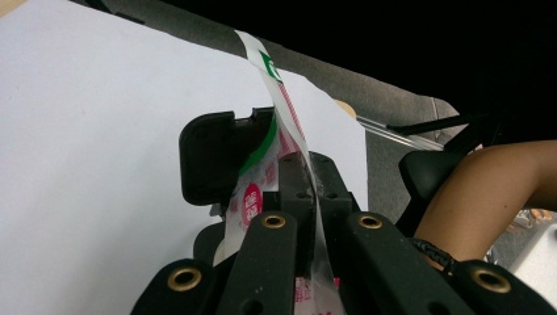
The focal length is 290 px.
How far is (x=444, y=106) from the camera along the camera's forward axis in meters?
1.673

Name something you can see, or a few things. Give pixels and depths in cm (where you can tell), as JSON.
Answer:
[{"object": "forearm", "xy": [486, 190], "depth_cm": 32.9}, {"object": "bag", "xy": [289, 124]}]

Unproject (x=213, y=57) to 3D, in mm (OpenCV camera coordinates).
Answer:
(-96, -149, 422)

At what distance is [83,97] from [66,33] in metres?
0.119

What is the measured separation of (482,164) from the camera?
361mm

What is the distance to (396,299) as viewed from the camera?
0.158 ft

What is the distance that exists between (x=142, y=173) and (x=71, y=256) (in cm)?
9.4

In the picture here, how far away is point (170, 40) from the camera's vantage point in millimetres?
418

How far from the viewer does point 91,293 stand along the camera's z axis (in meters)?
0.228

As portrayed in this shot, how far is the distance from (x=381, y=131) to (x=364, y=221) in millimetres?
1393

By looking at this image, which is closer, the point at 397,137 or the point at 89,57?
the point at 89,57

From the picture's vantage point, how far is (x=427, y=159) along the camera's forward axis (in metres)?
0.415

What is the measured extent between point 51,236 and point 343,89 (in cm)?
142.0

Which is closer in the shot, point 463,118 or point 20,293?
point 20,293

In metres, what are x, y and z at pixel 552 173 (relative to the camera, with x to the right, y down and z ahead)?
(0.343, 0.020, 0.354)

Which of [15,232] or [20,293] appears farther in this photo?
[15,232]

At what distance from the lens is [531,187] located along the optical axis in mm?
350

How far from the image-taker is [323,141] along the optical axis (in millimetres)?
385
